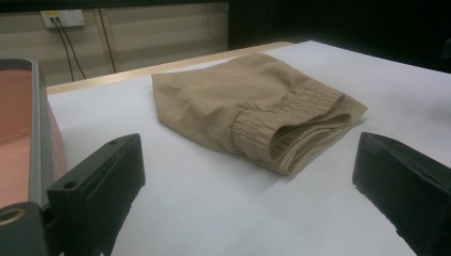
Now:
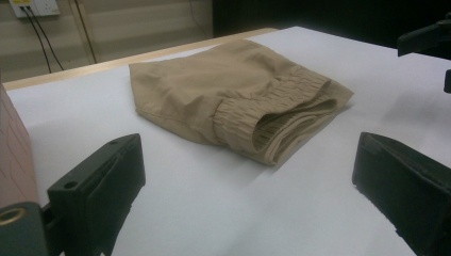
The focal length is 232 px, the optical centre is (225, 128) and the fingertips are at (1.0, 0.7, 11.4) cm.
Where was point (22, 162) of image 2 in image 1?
[60, 161]
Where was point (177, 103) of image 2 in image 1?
[198, 112]
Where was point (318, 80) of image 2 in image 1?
[332, 95]
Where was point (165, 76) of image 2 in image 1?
[185, 86]
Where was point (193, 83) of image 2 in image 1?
[212, 94]
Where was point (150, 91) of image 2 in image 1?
[171, 100]
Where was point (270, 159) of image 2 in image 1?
[285, 169]
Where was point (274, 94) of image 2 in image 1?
[290, 107]
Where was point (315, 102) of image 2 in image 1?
[329, 116]
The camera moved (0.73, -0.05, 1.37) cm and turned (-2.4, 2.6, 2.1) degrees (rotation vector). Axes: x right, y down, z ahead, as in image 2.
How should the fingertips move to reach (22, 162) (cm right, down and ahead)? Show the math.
Match in image 1: (60, 161)
Lens distortion: small
Corrected for the turn = (60, 161) rotated by (2.4, -2.6, -2.1) degrees = (46, 158)
Shift in x = 46 - 22 = 24 px
Pixels from centre = 46 - 225 = -179 px
Depth = (focal length * move right - pixels from centre * move ahead) / shift = (232 * 0.73 - (-179) * 1.37) / 24 = (169.36 - (-245.23)) / 24 = 414.59 / 24 = 17.3 cm
Right of the camera: about -15.3 cm
Down from the camera: about 2.6 cm
From the fingertips = (right, down, depth) - fingertips = (-15.3, 2.6, 17.3) - (1.0, 0.7, 11.4) = (-16.3, 1.9, 5.9) cm
Is that point where the fingertips would close? no
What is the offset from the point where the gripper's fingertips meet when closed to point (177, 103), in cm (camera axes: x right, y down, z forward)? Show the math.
Match in image 1: (198, 112)
Lens distortion: small
Corrected for the turn = (198, 112) rotated by (2.4, -2.6, -2.1) degrees = (186, 103)
Shift in x = 186 - 177 = 9 px, too small to triangulate
Depth by eye: about 24.5 cm
Right of the camera = (x - centre x) * depth / focal length = (177 - 225) * 24.5 / 232 = -5.1 cm
Down from the camera = (y - centre y) * depth / focal length = (103 - 128) * 24.5 / 232 = -2.6 cm
From the fingertips = (right, down, depth) - fingertips = (-5.1, -2.6, 24.5) - (1.0, 0.7, 11.4) = (-6.1, -3.3, 13.1) cm
Is that point where the fingertips would close? no
